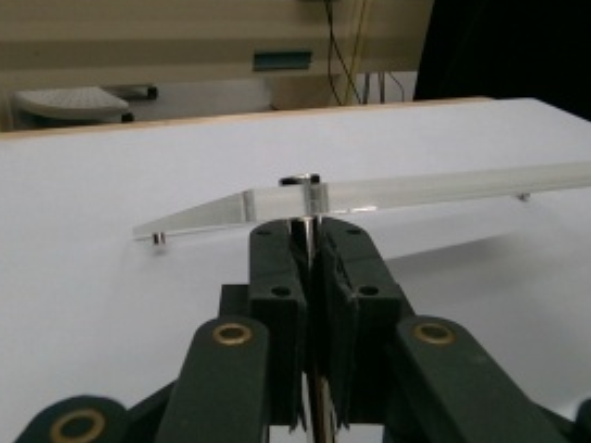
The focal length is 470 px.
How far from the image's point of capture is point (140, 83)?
137.5 centimetres

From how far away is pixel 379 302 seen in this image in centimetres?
7.6

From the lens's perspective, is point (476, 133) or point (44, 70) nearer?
point (476, 133)

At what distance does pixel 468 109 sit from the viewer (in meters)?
0.592

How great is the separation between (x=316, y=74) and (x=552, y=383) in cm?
148.0

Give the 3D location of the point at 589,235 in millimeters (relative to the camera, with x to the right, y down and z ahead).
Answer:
(219, 11, 369)

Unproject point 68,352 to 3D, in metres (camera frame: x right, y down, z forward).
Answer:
(-0.110, 0.063, 0.217)

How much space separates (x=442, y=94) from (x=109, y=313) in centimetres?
151.0

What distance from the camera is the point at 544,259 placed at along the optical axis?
0.334 m

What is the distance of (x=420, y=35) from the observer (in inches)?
65.59

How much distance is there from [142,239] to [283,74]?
1.356m

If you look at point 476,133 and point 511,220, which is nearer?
point 511,220

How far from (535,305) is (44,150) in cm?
38.3

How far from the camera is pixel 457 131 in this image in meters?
0.525

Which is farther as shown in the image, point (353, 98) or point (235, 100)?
point (235, 100)

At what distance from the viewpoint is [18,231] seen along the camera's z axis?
289 mm

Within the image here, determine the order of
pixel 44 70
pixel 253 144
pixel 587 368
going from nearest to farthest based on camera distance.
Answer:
1. pixel 587 368
2. pixel 253 144
3. pixel 44 70

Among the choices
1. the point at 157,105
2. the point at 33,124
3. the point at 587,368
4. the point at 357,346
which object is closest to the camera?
the point at 357,346

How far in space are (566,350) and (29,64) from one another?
1.380 m

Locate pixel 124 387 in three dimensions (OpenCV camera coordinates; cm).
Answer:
(-7.7, 7.5, 20.6)

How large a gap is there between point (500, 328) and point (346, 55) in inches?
57.76

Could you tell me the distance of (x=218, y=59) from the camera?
1.437m

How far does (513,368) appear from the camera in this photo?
0.247 m
